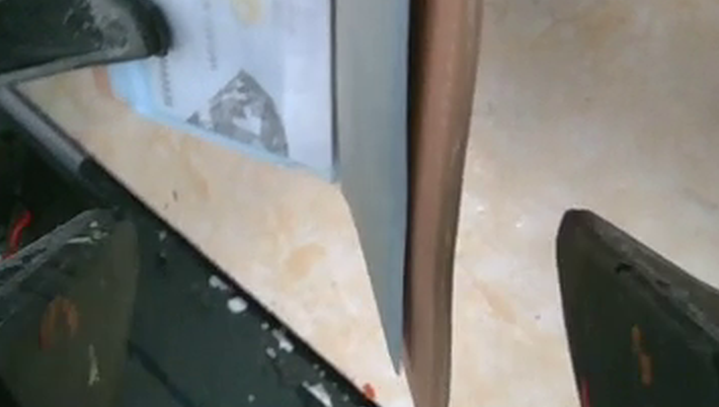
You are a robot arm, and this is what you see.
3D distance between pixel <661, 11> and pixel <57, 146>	355 millimetres
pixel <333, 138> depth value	217 millimetres
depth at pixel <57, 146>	515 millimetres
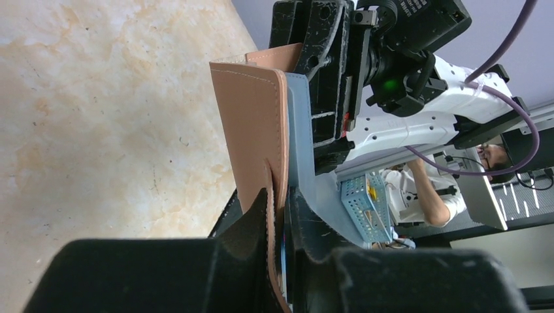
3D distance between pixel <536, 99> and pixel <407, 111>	593 millimetres
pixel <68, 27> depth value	278 millimetres
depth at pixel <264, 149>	130 millimetres
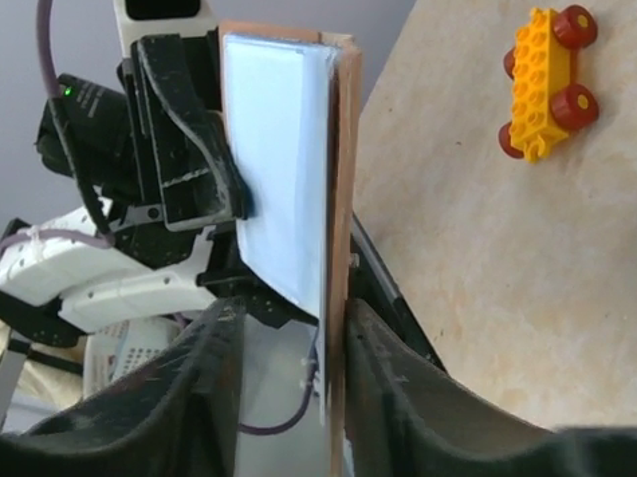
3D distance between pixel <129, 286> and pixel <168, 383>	476 millimetres
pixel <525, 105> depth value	380 millimetres
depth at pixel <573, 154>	368 millimetres
